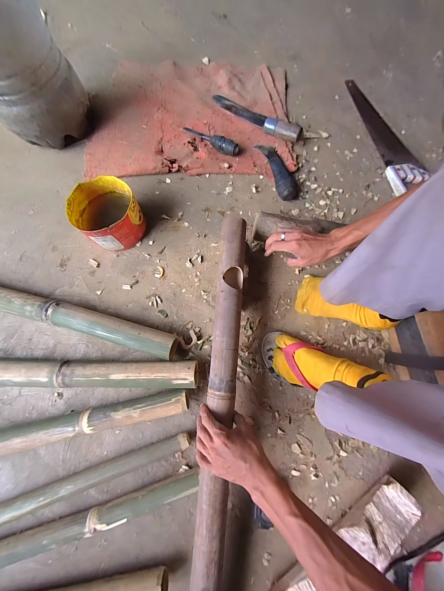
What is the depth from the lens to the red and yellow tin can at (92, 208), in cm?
55.3
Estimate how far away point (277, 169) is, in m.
0.602
